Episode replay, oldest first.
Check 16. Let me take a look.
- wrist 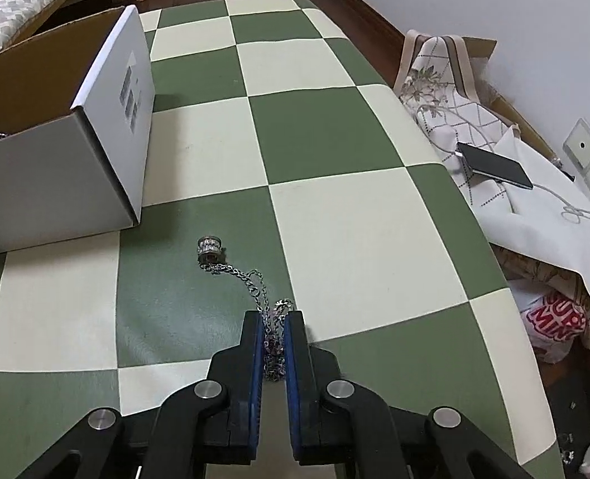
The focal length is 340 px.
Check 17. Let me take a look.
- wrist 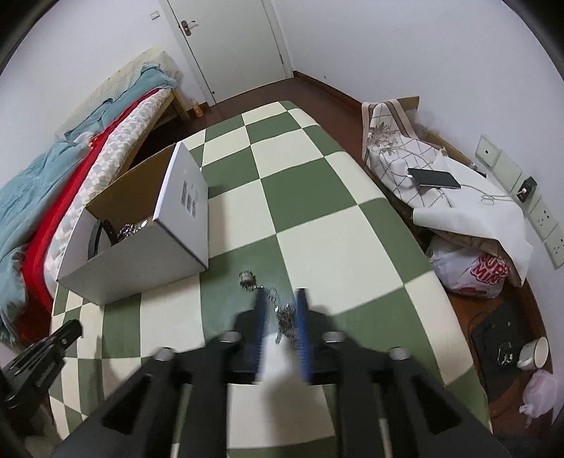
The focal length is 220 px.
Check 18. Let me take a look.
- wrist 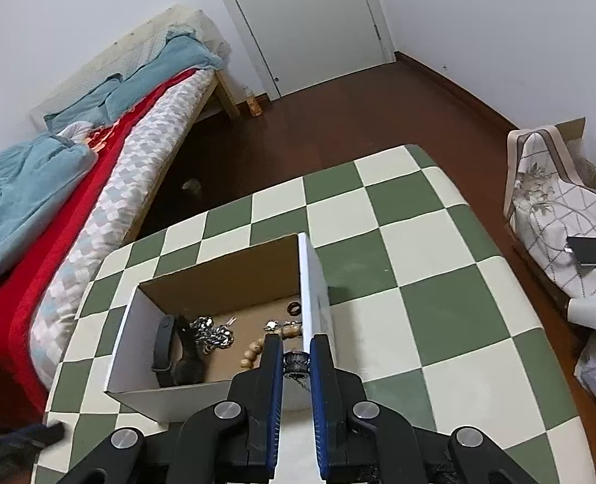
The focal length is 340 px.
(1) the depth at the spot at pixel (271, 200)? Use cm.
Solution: 45.9
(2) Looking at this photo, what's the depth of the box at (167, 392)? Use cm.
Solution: 21.1
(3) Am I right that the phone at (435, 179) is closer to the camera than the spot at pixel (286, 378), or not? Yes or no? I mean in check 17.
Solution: no
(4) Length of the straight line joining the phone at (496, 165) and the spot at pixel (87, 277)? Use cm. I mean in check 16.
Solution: 61.8
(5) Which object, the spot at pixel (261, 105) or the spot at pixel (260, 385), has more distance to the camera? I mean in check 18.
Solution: spot at pixel (261, 105)
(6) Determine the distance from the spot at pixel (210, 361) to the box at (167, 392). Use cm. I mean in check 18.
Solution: 8.9
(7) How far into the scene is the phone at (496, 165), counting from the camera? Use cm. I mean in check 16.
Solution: 52.8
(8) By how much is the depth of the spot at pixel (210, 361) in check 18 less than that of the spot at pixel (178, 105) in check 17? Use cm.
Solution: 138.6
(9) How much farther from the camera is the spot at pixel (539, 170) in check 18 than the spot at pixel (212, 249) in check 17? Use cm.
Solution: 38.2
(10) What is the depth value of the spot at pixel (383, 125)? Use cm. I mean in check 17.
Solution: 54.9
